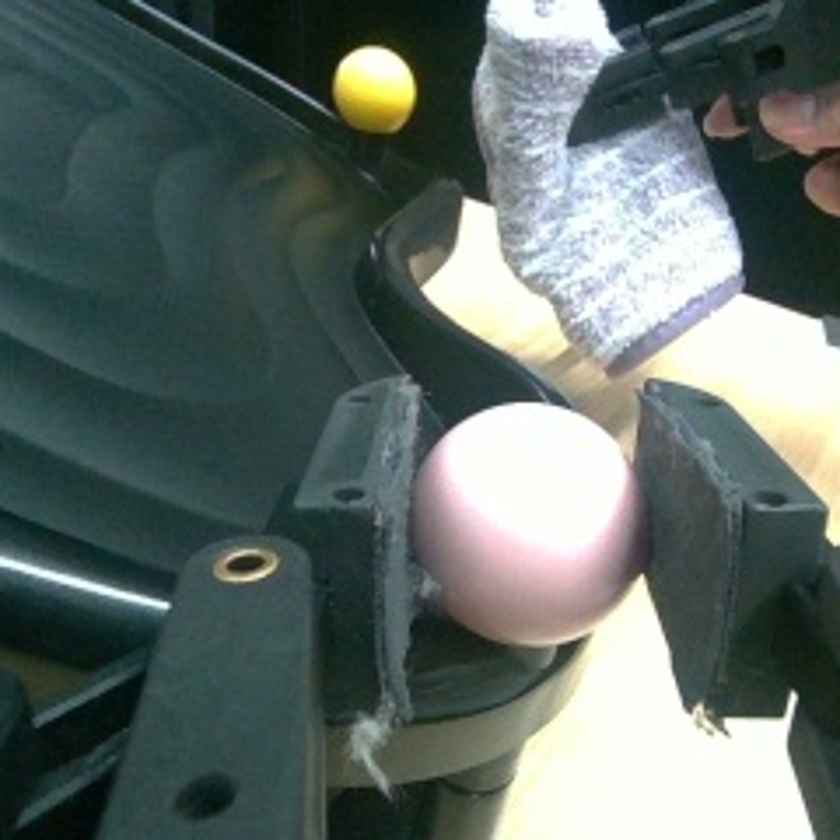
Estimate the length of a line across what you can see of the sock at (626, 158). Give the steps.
Physical size ≈ 7.7 cm
Opposite edges: (497, 209), (699, 130)
Apparent size = √((699 - 497)² + (209 - 130)²) = 217 px
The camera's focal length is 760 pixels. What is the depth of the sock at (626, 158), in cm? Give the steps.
Distance from the camera = focal length × physical size / apparent size = 760 × 7.7 / 217 = 27.0 cm
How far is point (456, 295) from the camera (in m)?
0.463
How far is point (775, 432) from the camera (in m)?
0.384
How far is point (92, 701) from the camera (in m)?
0.065
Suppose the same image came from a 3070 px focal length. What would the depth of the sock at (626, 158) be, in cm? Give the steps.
Distance from the camera = focal length × physical size / apparent size = 3070 × 7.7 / 217 = 108.9 cm
